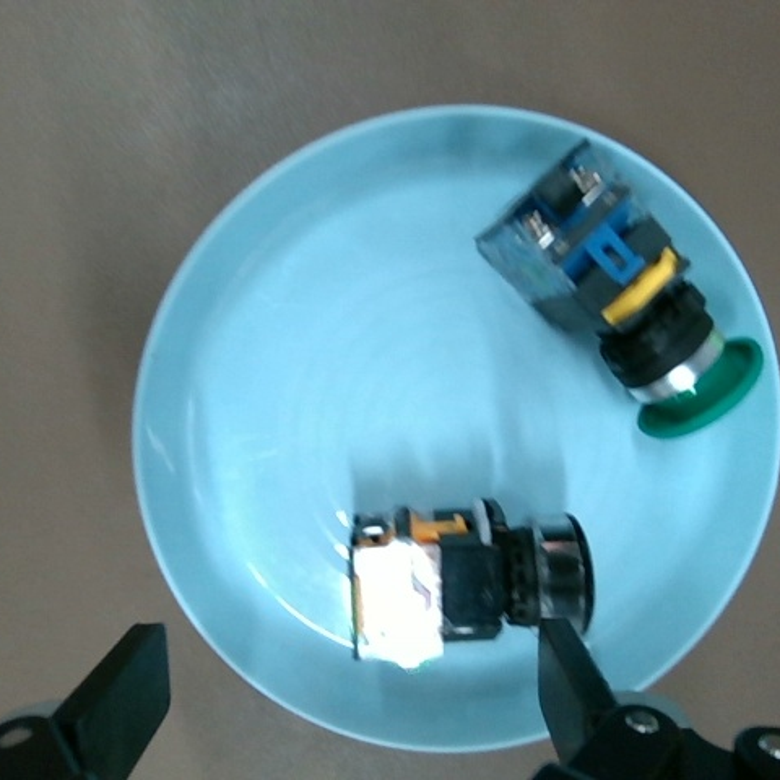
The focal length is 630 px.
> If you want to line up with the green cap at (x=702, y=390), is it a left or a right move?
Easy: right.
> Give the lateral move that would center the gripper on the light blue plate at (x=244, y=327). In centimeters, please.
That's 3.4 cm left.
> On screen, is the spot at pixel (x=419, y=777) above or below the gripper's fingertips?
In the image, the spot at pixel (x=419, y=777) is below the gripper's fingertips.
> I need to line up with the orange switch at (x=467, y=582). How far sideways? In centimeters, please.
My estimate is 2.9 cm right.
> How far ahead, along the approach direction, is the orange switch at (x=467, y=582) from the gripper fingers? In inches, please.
It's 0.3 in.
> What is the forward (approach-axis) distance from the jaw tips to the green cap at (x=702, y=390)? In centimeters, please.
Around 1.1 cm forward.
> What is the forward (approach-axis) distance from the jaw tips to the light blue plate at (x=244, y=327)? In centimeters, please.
2.7 cm more.
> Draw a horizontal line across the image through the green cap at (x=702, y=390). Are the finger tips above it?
No.
